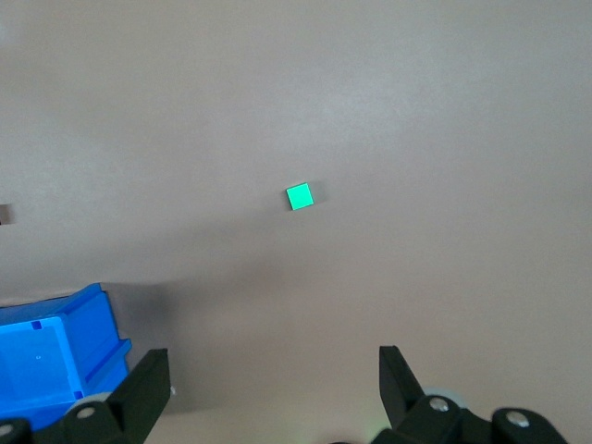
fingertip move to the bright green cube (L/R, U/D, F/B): right by 16 mm; up by 57 mm; forward by 426 mm
